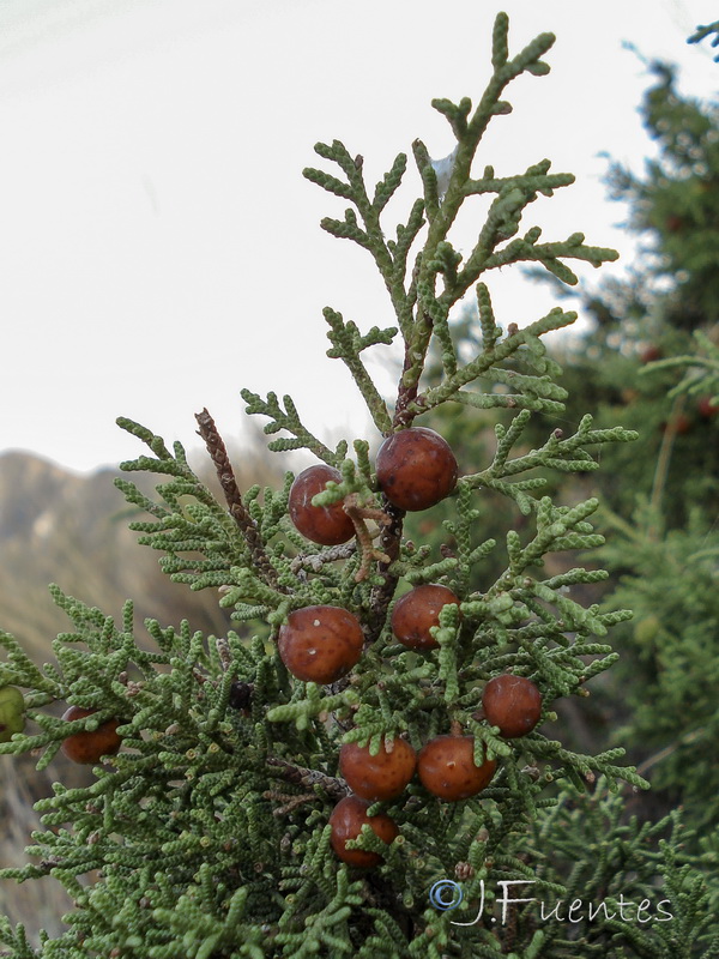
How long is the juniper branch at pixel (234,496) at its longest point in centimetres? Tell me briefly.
About 2.3 cm.
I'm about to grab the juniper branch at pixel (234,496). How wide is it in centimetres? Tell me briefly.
The juniper branch at pixel (234,496): about 0.2 cm.
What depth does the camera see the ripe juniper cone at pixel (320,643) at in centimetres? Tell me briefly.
The ripe juniper cone at pixel (320,643) sits about 11.4 cm away.
